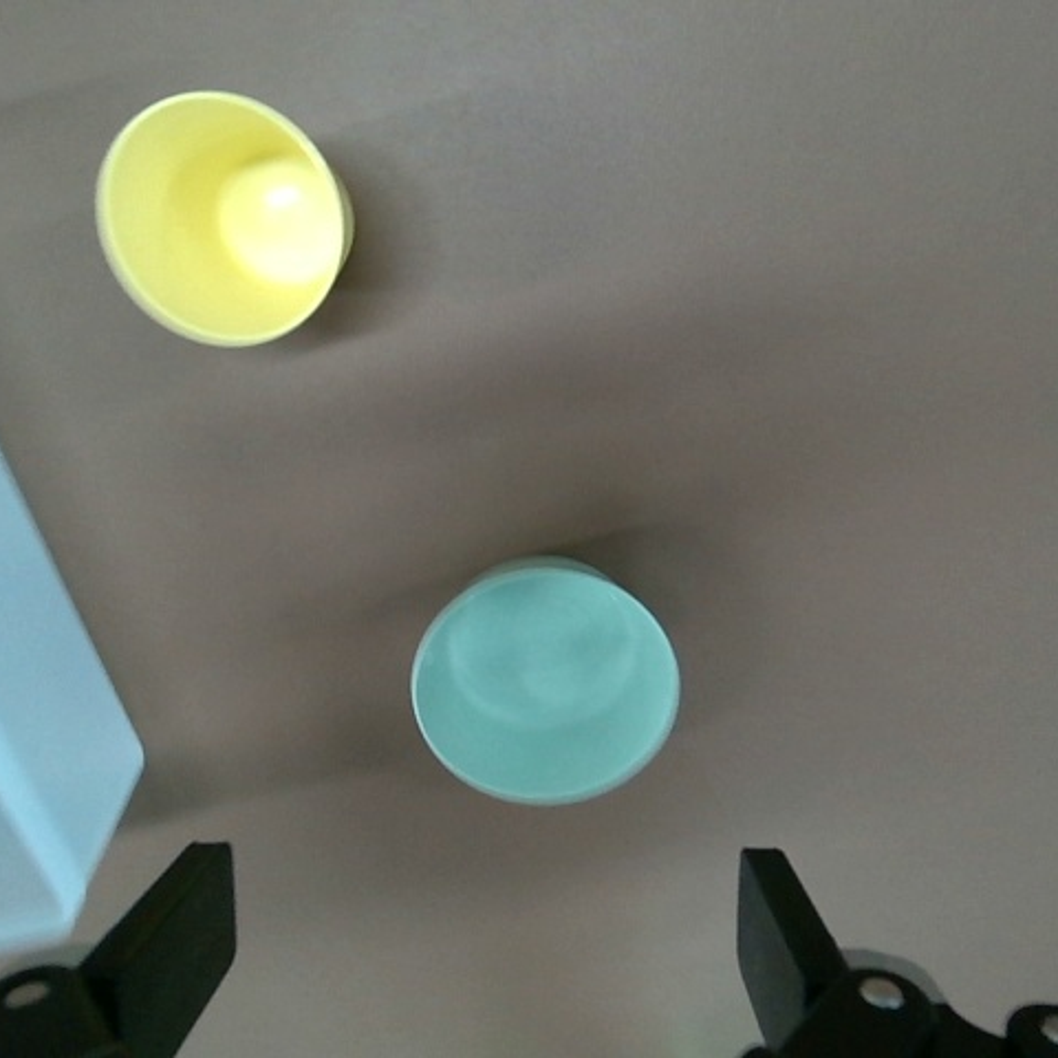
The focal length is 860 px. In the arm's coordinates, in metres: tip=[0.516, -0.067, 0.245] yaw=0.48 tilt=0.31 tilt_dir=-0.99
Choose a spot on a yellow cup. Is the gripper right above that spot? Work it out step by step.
Yellow cup: pixel (221, 208)
Going straight down, the gripper lands at: (502, 467)
Offset right in the picture: about -0.109 m
Offset up in the picture: about 0.115 m
Picture right, in the arm's axes = (cos(yaw), sin(yaw)) = (cos(0.48), sin(0.48)) = (0.887, 0.462)
Picture up, in the arm's axes = (-sin(yaw), cos(yaw)) = (-0.462, 0.887)
Move = offset right * picture right + offset up * picture up = -0.109 * (0.887, 0.462) + 0.115 * (-0.462, 0.887) = (-0.150, 0.052) m
New position = tip + move = (0.516, -0.067) + (-0.150, 0.052) = (0.366, -0.015) m
Length of the move = sqrt((-0.150)^2 + 0.052^2) = 0.159 m
Lined up (within 0.02 m)? 0.159 >= 0.02, so no
